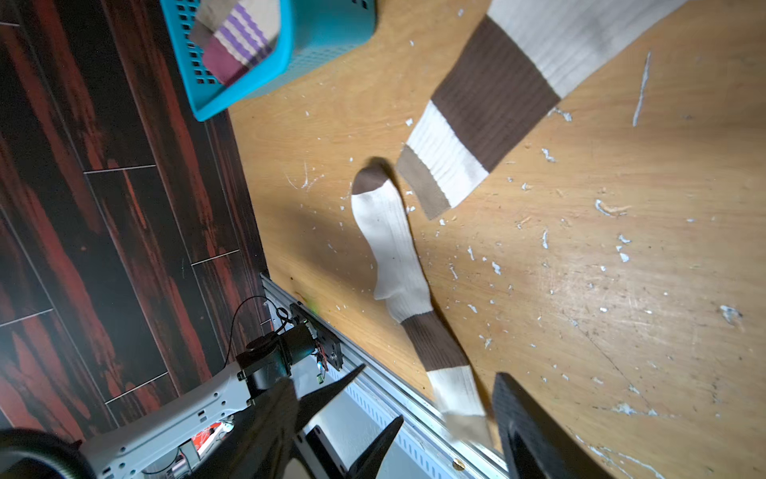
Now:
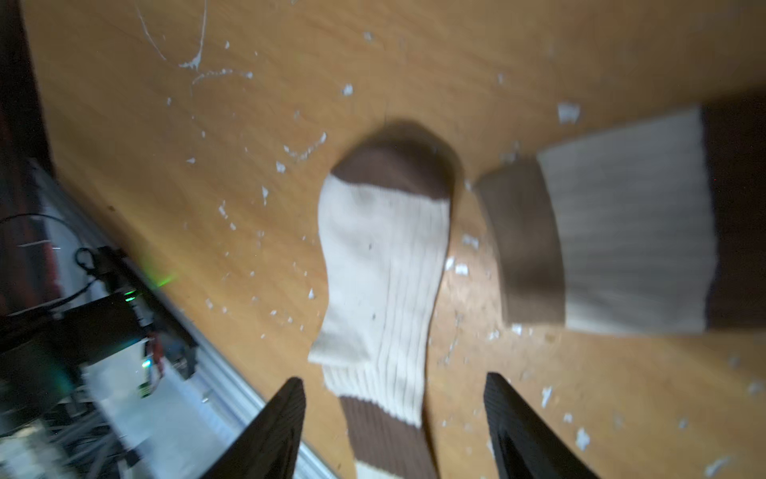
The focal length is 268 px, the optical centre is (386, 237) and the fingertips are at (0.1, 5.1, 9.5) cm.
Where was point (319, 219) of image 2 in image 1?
[355, 218]
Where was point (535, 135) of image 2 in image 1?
[404, 136]
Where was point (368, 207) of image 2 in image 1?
[370, 202]
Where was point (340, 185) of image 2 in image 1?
[355, 197]
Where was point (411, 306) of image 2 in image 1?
[403, 240]
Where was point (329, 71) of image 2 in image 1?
[343, 156]
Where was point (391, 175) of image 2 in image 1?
[369, 181]
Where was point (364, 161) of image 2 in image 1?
[358, 180]
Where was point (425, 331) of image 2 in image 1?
[414, 251]
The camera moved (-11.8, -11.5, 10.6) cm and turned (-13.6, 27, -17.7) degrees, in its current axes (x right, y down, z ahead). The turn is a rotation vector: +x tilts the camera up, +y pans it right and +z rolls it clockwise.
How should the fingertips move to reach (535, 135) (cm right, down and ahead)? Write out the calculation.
Match in image 1: (404, 136)
Lens distortion: small
With the camera's turn undone = (404, 136) rotated by (13.6, -27, 17.7) degrees = (316, 37)
Disparity in x = 316 - 535 = -219 px
Pixels from centre = 316 - 386 = -70 px
Depth = (focal length * move right - pixels from centre * move ahead) / disparity = (268 * (-11.8) - (-70) * 10.6) / (-219) = (-3162.4 - (-742)) / (-219) = -2420.4 / (-219) = 11.1 cm
Right of the camera: about 6.2 cm
Down from the camera: about -4.0 cm
Offset = (right, down, depth) - fingertips = (6.2, -4.0, 11.1) - (0.1, 5.1, 9.5) = (6.1, -9.1, 1.6) cm
Would closing now pinch that exact spot? no
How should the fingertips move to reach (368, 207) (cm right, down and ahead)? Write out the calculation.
Match in image 1: (370, 202)
Lens distortion: small
With the camera's turn undone = (370, 202) rotated by (13.6, -27, 17.7) degrees = (251, 96)
Disparity in x = 251 - 368 = -117 px
Pixels from centre = 251 - 386 = -135 px
Depth = (focal length * move right - pixels from centre * move ahead) / disparity = (268 * (-11.8) - (-135) * 10.6) / (-117) = (-3162.4 - (-1431)) / (-117) = -1731.4 / (-117) = 14.8 cm
Right of the camera: about -1.0 cm
Down from the camera: about -1.5 cm
Offset = (right, down, depth) - fingertips = (-1.0, -1.5, 14.8) - (0.1, 5.1, 9.5) = (-1.1, -6.6, 5.3) cm
Would closing now pinch that exact spot? no
